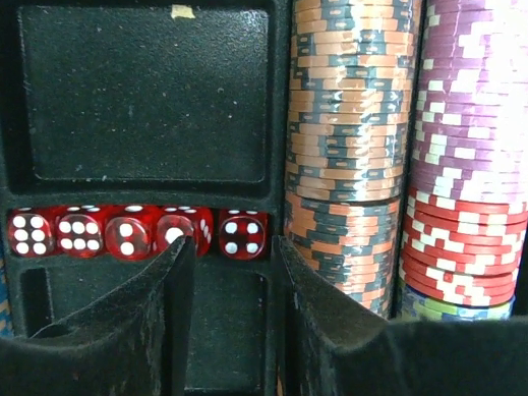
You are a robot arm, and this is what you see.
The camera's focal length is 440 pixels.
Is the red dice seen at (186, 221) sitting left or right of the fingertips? left
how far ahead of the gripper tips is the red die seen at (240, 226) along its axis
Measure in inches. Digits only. 0.4
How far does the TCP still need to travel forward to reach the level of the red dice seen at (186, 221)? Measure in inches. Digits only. 0.5
